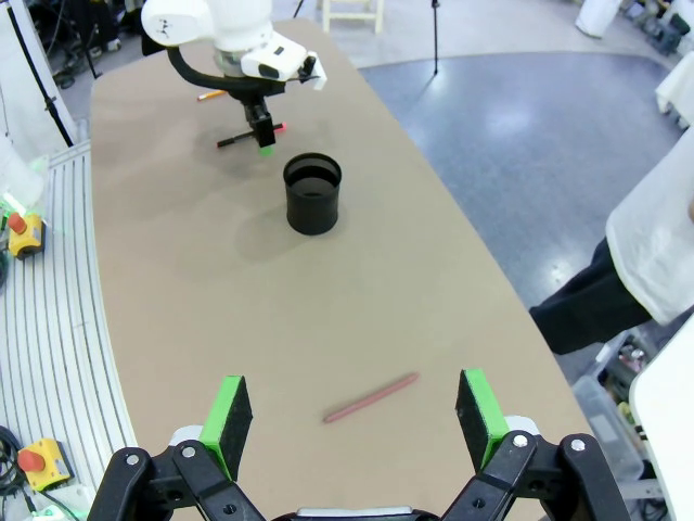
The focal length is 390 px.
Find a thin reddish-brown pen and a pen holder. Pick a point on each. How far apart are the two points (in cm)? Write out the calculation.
Thin reddish-brown pen: at (410, 379), depth ≈ 51.3 cm
Pen holder: at (311, 174), depth ≈ 56.9 cm
Difference across the image ≈ 32.0 cm
Depth difference = 56.9 - 51.3 = 5.6 cm
Straight-line distance = √(difference across the image² + depth difference²) = √(32.0² + 5.6²) = 32.5 cm
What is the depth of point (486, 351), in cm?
54.3
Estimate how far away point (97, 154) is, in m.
0.652
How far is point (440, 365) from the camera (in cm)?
53.0
